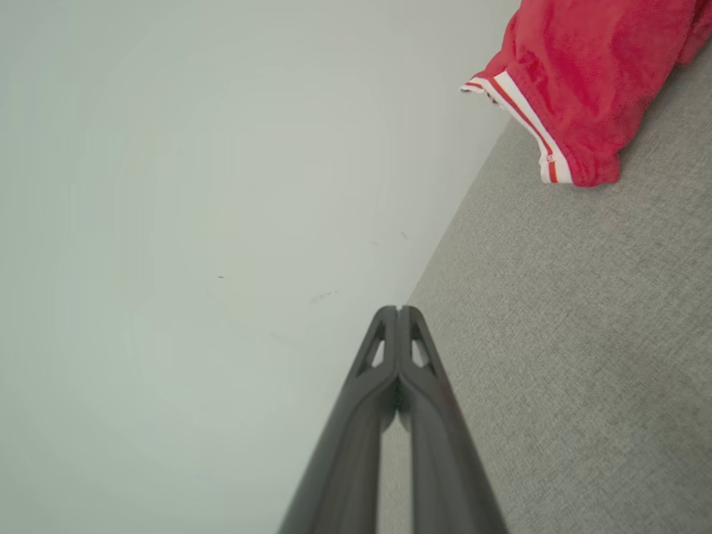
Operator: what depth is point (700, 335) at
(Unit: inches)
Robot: 5.1 inches
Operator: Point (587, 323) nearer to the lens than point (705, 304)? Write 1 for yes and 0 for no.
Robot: 0
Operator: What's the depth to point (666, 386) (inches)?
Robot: 5.3 inches
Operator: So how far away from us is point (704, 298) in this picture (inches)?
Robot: 5.2 inches
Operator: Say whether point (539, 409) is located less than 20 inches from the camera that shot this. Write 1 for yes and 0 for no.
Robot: 1
